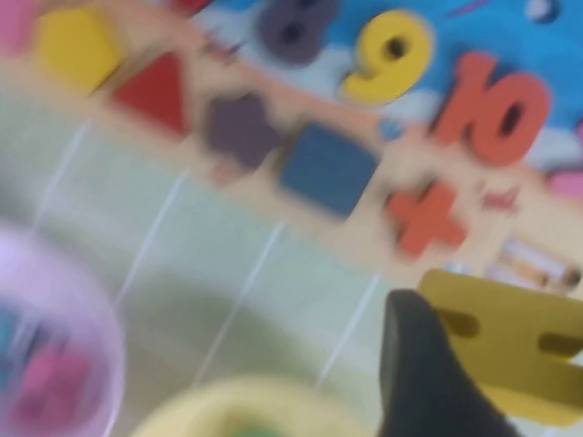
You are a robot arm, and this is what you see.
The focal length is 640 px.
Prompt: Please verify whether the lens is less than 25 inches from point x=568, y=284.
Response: yes

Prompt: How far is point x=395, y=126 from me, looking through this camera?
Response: 10.9 inches

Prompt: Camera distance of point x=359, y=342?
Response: 11.4 inches

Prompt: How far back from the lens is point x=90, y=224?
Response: 11.5 inches

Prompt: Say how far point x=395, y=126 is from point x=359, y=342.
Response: 3.8 inches

